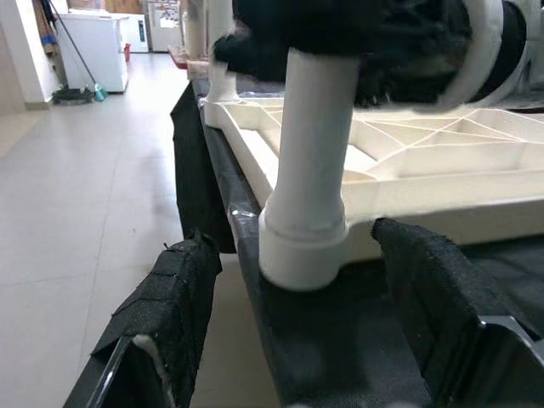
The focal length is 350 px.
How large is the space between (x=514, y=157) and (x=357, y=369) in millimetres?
265

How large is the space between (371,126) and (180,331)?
1.177 feet

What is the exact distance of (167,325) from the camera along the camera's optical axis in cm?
6.6

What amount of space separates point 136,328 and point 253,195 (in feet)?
0.80

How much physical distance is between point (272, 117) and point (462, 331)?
0.40 m

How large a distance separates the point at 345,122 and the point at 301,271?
84mm

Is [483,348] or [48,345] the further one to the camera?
[48,345]

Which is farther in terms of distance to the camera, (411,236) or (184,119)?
(184,119)

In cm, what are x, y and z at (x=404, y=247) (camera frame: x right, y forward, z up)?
(3.2, 8.5, -1.1)

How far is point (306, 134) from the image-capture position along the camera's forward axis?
162mm

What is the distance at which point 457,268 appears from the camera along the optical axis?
0.228ft

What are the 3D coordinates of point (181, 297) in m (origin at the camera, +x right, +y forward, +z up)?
(-0.019, 0.072, -0.020)

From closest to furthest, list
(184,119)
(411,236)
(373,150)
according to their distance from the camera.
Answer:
1. (411,236)
2. (373,150)
3. (184,119)

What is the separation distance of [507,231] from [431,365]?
0.701 feet

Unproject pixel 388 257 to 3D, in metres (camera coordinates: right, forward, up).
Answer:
(0.032, 0.097, -0.016)

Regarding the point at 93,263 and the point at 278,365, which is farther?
the point at 93,263

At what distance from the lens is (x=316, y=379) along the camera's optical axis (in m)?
0.15

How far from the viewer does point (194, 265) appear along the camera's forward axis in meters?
0.08

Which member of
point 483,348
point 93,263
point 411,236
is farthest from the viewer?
point 93,263

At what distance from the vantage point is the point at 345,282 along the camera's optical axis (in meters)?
0.20

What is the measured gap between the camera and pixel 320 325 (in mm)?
176

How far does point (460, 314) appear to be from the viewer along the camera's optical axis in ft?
0.21

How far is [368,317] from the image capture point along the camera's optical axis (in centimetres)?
18.1
